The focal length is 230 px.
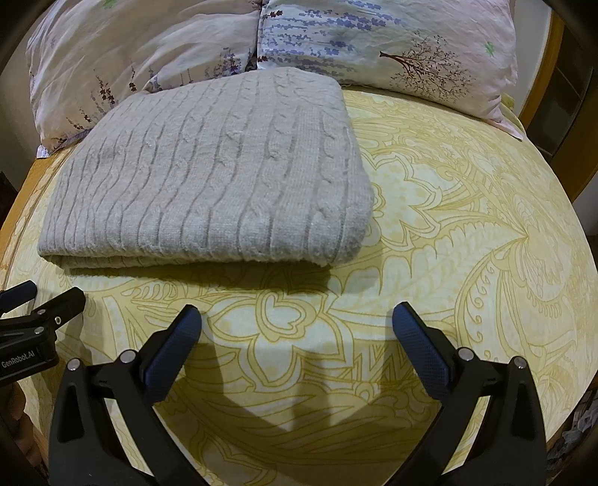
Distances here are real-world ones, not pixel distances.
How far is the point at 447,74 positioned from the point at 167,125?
12.27 inches

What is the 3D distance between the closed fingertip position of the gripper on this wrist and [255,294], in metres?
0.030

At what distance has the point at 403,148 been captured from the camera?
178mm

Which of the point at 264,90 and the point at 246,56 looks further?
the point at 246,56

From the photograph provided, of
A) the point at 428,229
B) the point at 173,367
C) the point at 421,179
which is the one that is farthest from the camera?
the point at 421,179

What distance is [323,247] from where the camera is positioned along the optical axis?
0.082 m

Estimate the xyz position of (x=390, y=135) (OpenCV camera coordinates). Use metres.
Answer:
(0.087, -0.104, 0.187)

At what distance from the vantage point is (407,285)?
0.116 metres

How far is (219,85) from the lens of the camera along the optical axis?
5.86 inches

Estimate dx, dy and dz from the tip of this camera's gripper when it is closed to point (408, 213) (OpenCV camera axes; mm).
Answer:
(73, -58, 12)

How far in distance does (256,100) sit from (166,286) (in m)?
0.131

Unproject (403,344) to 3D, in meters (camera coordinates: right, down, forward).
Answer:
(0.049, 0.047, 0.092)

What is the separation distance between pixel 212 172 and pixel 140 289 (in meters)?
0.082

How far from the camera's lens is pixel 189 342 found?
0.295ft

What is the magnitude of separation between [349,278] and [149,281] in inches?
4.60

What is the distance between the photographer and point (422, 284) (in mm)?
116

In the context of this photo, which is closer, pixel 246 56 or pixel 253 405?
pixel 253 405

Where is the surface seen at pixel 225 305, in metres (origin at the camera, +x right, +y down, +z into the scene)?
(-0.037, 0.031, 0.111)

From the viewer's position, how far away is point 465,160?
0.177 m

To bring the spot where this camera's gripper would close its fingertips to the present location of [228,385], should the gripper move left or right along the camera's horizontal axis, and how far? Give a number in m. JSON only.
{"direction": "left", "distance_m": 0.034}

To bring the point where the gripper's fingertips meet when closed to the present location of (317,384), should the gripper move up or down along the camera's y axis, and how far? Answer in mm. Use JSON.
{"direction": "down", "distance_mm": 28}

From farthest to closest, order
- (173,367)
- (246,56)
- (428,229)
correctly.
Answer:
(246,56) → (428,229) → (173,367)

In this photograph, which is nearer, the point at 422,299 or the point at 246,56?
the point at 422,299

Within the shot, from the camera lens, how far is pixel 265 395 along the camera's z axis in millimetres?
89

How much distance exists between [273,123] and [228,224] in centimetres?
7.0

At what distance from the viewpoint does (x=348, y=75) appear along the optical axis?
21.7 centimetres

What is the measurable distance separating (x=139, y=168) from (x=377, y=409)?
18.5 centimetres
